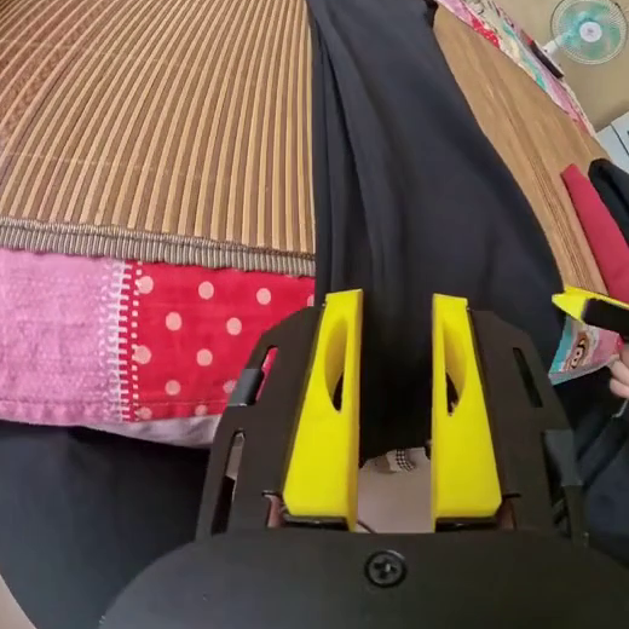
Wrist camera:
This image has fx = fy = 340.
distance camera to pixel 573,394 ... 519 millimetres.
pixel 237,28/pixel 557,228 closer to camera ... Pixel 237,28.
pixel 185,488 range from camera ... 222 millimetres.
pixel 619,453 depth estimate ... 400 millimetres.
